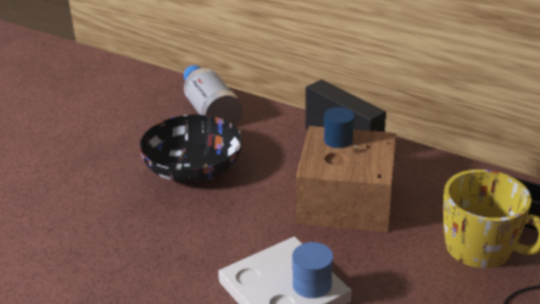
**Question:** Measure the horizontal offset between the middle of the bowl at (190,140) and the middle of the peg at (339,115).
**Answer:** 19 cm.

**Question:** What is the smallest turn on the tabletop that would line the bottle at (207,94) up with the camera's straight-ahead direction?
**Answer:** 23°.

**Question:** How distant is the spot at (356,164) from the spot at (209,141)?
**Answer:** 24 cm.

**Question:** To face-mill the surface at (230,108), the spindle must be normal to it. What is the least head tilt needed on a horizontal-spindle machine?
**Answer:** 0°.

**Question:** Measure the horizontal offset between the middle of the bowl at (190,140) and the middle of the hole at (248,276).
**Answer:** 24 cm.

